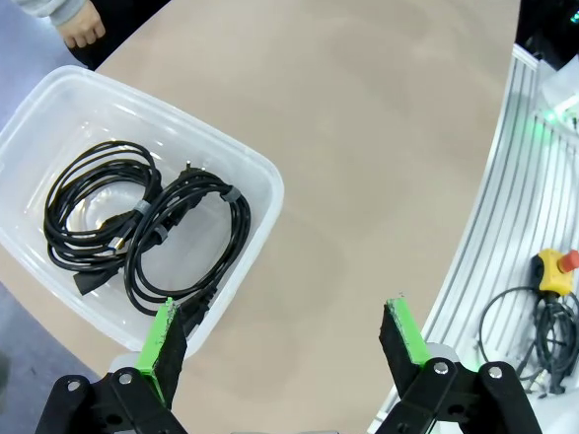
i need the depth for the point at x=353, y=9 0.562 m
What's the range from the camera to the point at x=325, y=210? 0.442 m
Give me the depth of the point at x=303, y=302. 0.406 m
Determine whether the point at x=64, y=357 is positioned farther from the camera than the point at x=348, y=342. yes
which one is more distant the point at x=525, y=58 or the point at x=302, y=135 the point at x=525, y=58
